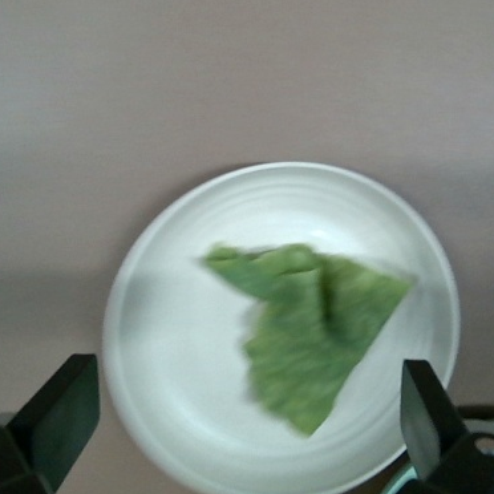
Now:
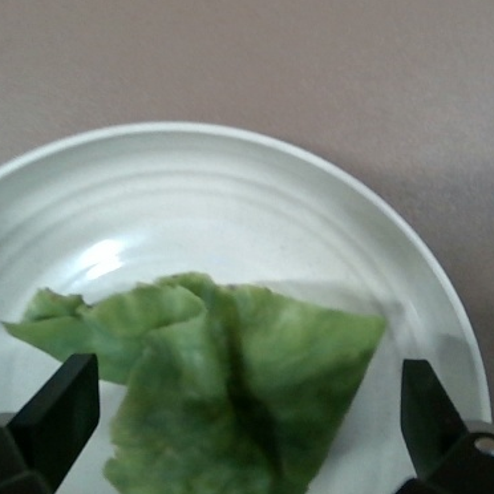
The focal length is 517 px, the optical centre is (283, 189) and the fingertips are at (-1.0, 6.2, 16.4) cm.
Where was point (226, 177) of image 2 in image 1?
[330, 192]
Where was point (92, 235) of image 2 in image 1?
[249, 214]
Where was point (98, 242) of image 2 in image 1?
[253, 218]
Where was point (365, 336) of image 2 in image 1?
[399, 292]
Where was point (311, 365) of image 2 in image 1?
[369, 303]
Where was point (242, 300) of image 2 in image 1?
[334, 263]
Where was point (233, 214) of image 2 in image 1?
[331, 212]
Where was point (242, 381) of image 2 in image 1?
[330, 305]
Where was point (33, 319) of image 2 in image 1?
[216, 258]
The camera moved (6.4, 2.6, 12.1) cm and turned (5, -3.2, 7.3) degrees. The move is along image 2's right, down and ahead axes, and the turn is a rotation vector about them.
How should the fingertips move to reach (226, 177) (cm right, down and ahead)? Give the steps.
In image 1: (330, 192)
Lens distortion: small
Without the rotation = (330, 192) rotated by (-5, 3.2, -7.3) degrees = (362, 229)
Disparity in x = 362 - 226 = 136 px
Pixels from centre = 362 - 283 = 79 px
Depth = (focal length · move right - pixels from centre · move ahead) / disparity = (517 · 6.4 - 79 · 12.1) / 136 = (3308.8 - 955.9) / 136 = 2352.9 / 136 = 17.3 cm
Right of the camera = (x - centre x) · depth / focal length = (226 - 283) · 17.3 / 517 = -1.9 cm
Down from the camera = (y - centre y) · depth / focal length = (177 - 189) · 17.3 / 517 = -0.4 cm
Offset = (right, down, depth) - fingertips = (-1.9, -0.4, 17.3) - (-1.0, 6.2, 16.4) = (-0.9, -6.6, 0.9) cm
Would closing now pinch that exact spot? no
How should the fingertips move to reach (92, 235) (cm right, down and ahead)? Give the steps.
In image 1: (249, 214)
Lens distortion: small
Without the rotation = (249, 214) rotated by (-5, 3.2, -7.3) degrees = (284, 262)
Disparity in x = 284 - 92 = 192 px
Pixels from centre = 284 - 283 = 1 px
Depth = (focal length · move right - pixels from centre · move ahead) / disparity = (517 · 6.4 - 1 · 12.1) / 192 = (3308.8 - 12.1) / 192 = 3296.7 / 192 = 17.2 cm
Right of the camera = (x - centre x) · depth / focal length = (92 - 283) · 17.2 / 517 = -6.4 cm
Down from the camera = (y - centre y) · depth / focal length = (235 - 189) · 17.2 / 517 = 1.5 cm
Offset = (right, down, depth) - fingertips = (-6.4, 1.5, 17.2) - (-1.0, 6.2, 16.4) = (-5.4, -4.7, 0.8) cm
Would closing now pinch that exact spot? no
